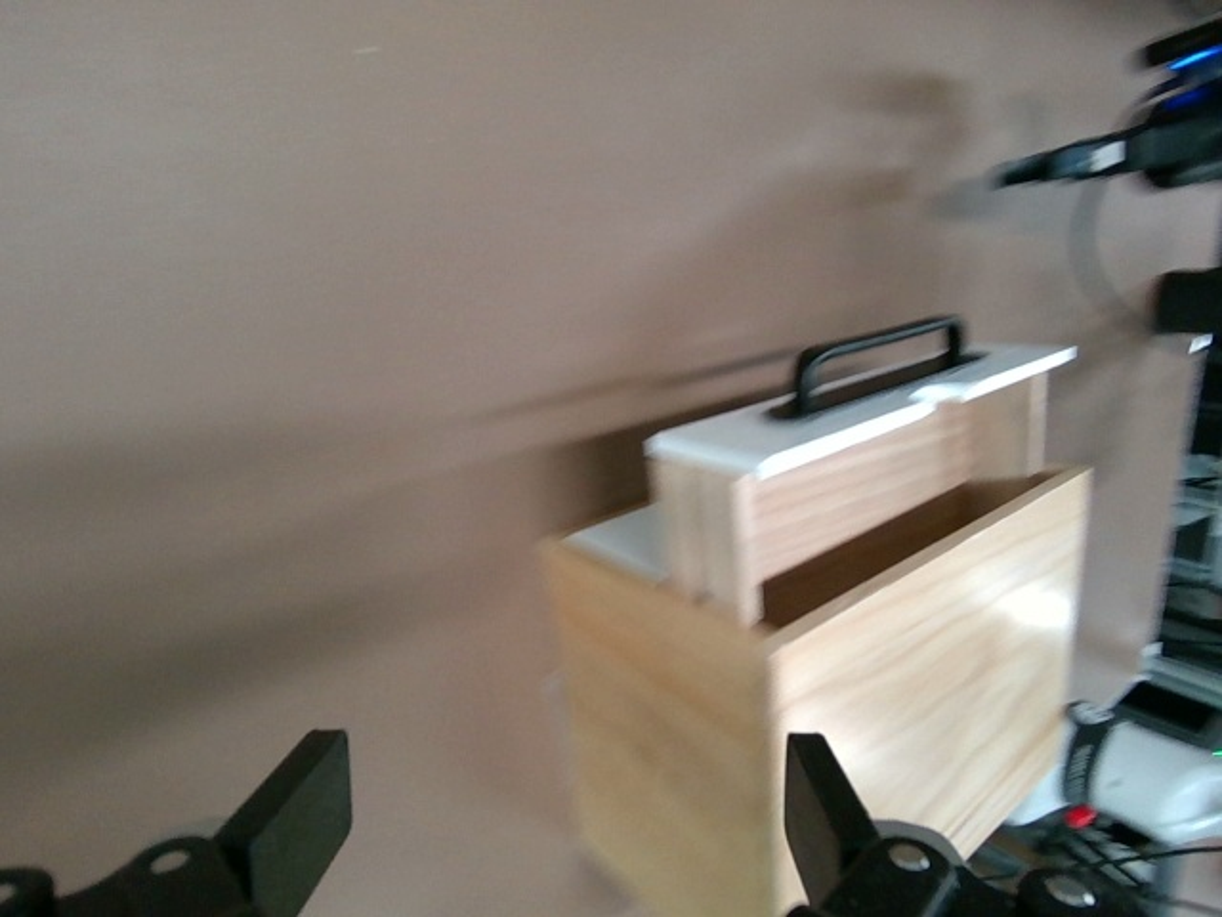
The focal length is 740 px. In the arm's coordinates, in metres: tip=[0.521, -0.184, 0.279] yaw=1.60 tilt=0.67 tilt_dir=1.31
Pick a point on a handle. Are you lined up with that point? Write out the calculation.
Handle: at (812, 358)
Where the gripper would land if lowered vertically: (263, 477)
Error right in the picture ≈ 0.254 m
Error up in the picture ≈ 0.053 m
Picture right, in the arm's axes = (cos(yaw), sin(yaw)) = (cos(1.60), sin(1.60)) = (-0.029, 1.000)
Picture up, in the arm's axes = (-sin(yaw), cos(yaw)) = (-1.000, -0.029)
Move = error right · picture right + error up · picture up = 0.254 · (-0.029, 1.000) + 0.053 · (-1.000, -0.029) = (-0.060, 0.252) m
Target = tip + move = (0.521, -0.184) + (-0.060, 0.252) = (0.461, 0.068) m
Distance to move = √((-0.060)² + 0.252²) = 0.259 m
Lined up (within 0.02 m)? 0.259 ≥ 0.02, so no
